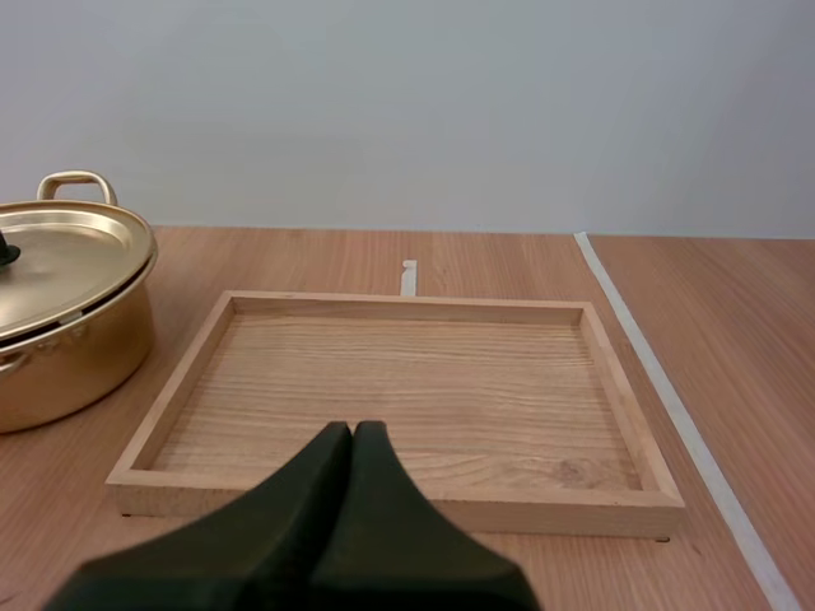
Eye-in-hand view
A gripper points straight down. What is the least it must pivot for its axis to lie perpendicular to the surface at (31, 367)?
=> 75 degrees
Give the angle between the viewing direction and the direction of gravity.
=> 55 degrees
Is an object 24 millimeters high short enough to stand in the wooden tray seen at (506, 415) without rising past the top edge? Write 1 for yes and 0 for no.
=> 0
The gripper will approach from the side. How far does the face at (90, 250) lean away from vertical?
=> 80 degrees
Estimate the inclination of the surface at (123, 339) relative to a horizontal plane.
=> 76 degrees
